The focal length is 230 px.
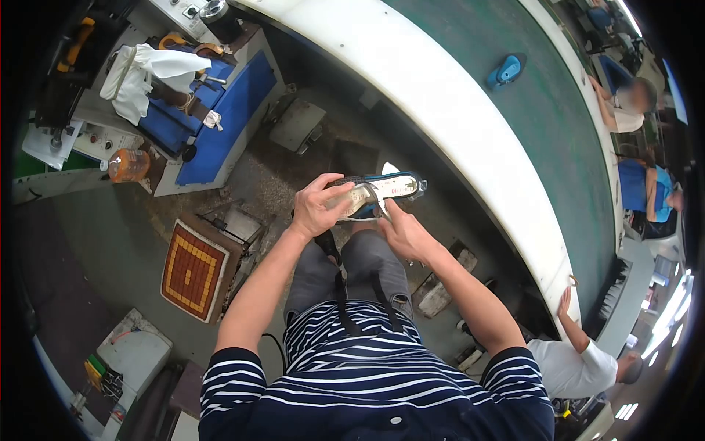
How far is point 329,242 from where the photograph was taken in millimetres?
1260

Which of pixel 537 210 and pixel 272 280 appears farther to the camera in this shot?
pixel 537 210

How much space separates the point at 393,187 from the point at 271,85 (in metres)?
0.781

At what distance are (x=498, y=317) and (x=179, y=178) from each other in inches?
38.27

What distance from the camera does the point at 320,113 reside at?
0.995m

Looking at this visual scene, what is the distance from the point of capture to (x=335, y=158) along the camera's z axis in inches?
47.65

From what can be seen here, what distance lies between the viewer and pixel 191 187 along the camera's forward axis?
74.0cm

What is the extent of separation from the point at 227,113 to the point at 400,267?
81.7 centimetres

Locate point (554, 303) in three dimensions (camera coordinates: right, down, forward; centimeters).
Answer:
(104.2, 44.5, 77.7)

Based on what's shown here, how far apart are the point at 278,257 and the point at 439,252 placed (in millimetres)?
281

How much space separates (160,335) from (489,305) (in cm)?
224.1

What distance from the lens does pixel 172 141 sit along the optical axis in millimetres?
505

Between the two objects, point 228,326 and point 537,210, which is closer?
point 228,326

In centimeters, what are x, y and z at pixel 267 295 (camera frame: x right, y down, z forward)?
(-15.8, 13.4, 36.2)

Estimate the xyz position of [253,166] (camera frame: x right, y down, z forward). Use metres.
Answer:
(-0.575, -0.292, 1.146)

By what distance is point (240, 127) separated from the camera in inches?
32.43

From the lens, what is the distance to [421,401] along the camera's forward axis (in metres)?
0.188

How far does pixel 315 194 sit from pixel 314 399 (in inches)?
12.61

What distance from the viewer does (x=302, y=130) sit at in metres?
1.000

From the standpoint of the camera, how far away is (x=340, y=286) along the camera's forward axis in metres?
0.563

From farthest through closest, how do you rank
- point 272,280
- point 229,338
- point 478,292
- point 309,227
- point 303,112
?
point 303,112 > point 309,227 > point 272,280 > point 478,292 > point 229,338

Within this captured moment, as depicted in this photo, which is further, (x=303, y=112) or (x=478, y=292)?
(x=303, y=112)

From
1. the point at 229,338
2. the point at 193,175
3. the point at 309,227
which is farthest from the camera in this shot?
the point at 193,175
